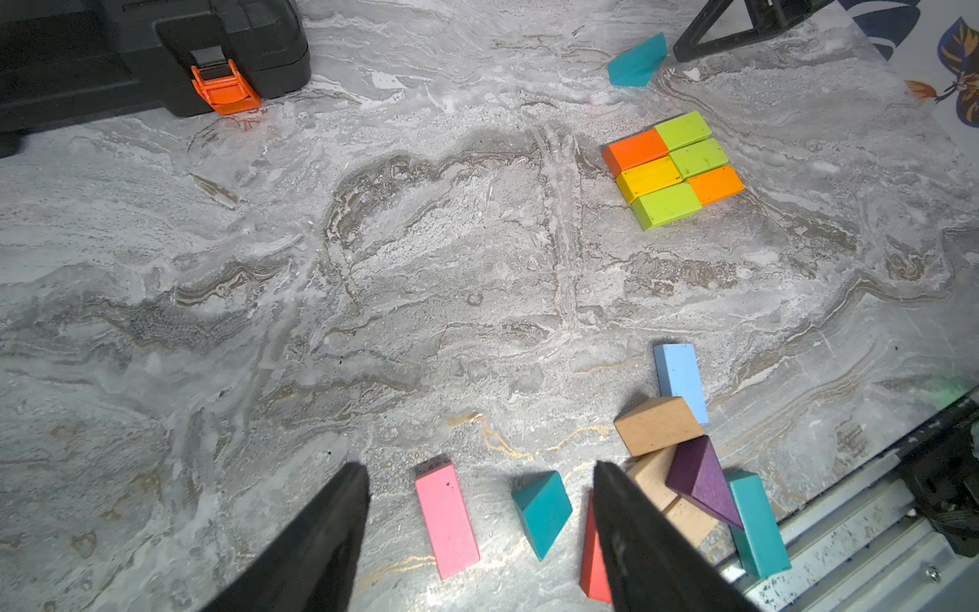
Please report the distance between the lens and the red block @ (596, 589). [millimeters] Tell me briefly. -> The estimated depth of the red block @ (596, 589) from the camera is 238 millimeters.
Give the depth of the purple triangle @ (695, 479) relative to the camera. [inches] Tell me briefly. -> The camera sees the purple triangle @ (695, 479) at a depth of 9.3 inches.
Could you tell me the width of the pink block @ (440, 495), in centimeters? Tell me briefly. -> Measured across, the pink block @ (440, 495) comes to 2.9 centimeters.
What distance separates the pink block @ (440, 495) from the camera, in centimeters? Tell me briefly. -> From where the picture was taken, the pink block @ (440, 495) is about 24.2 centimeters away.
